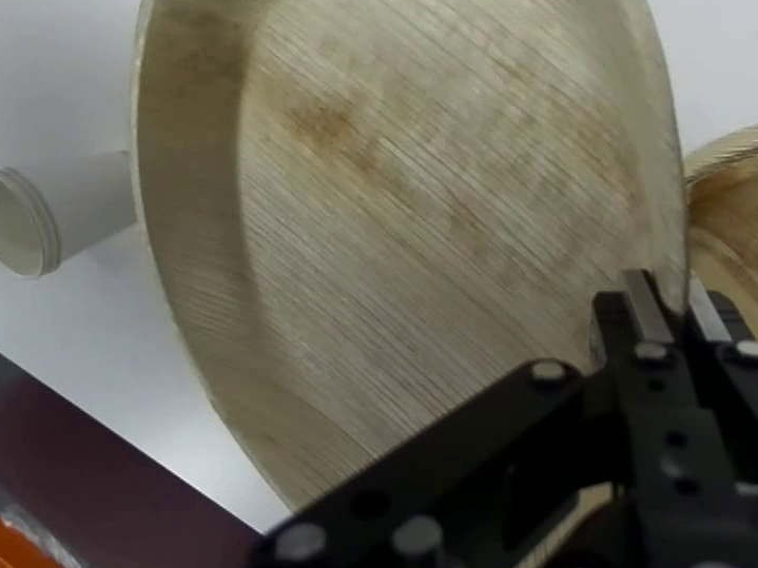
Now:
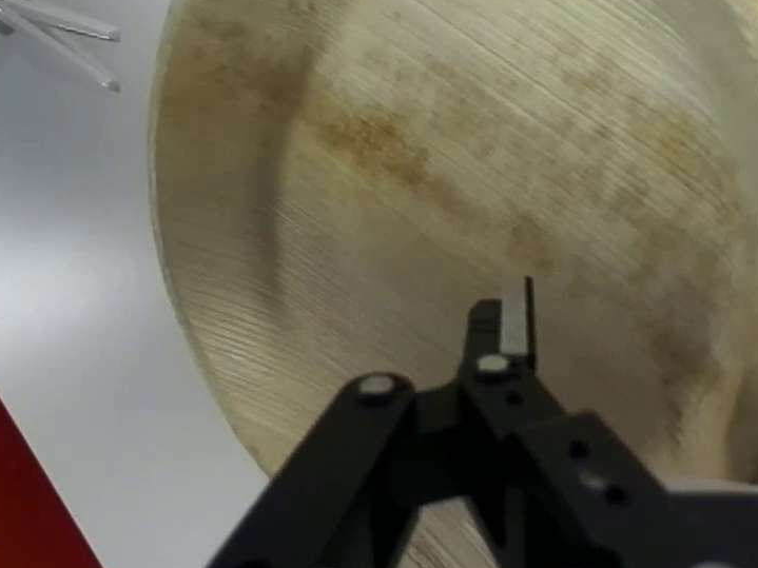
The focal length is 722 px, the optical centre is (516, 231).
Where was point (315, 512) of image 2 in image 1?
on the gripper
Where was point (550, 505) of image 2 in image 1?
on the gripper
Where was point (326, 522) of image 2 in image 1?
on the gripper
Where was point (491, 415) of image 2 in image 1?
on the gripper
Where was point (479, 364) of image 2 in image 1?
on the gripper
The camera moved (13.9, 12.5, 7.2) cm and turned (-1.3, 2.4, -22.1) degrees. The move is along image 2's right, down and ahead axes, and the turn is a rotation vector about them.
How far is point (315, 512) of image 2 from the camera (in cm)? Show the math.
In image 1: it moves with the camera, so can't triangulate
Depth ≈ 9.0 cm
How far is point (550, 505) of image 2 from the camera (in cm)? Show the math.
In image 1: it moves with the camera, so can't triangulate
Depth ≈ 8.8 cm
